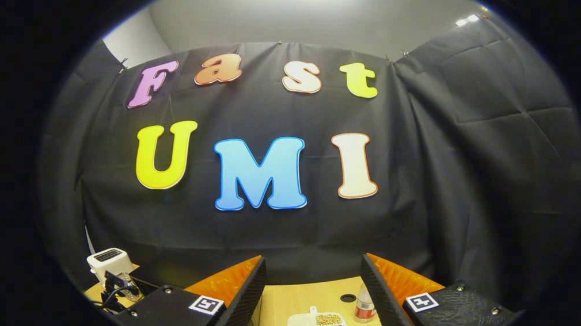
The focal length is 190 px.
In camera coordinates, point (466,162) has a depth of 474 mm.
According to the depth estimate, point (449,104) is 524 mm from the camera.
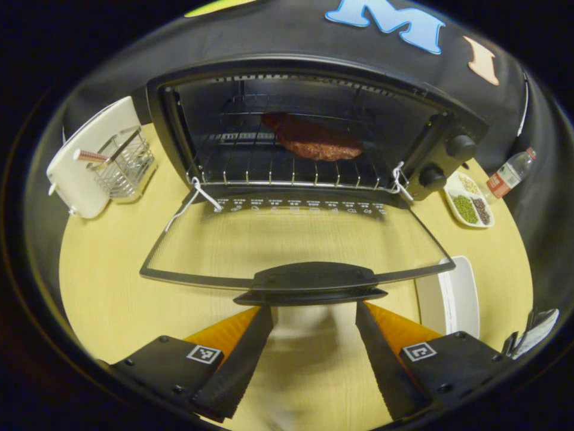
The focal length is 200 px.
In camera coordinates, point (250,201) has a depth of 230 mm.
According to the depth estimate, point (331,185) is 216 mm from the camera.
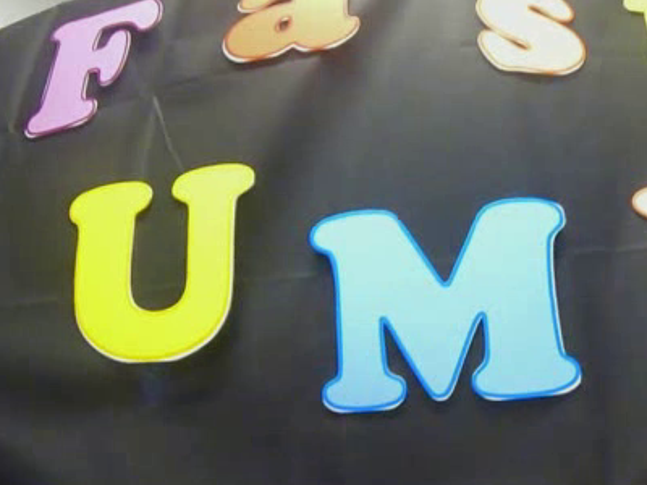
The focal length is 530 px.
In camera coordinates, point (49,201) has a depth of 777 mm.
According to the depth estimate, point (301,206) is 691 mm from the camera.
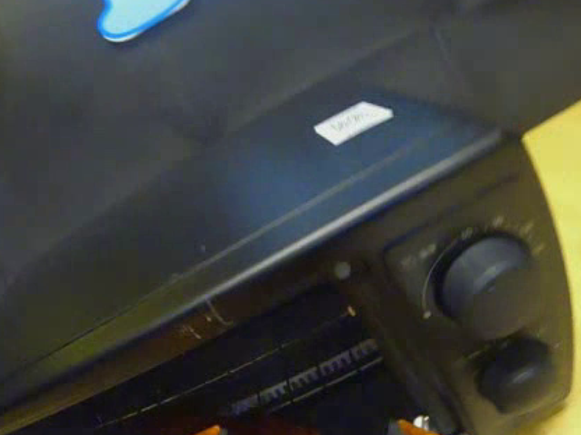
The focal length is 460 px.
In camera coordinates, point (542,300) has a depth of 152 mm.
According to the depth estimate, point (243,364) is 274 mm from the camera.
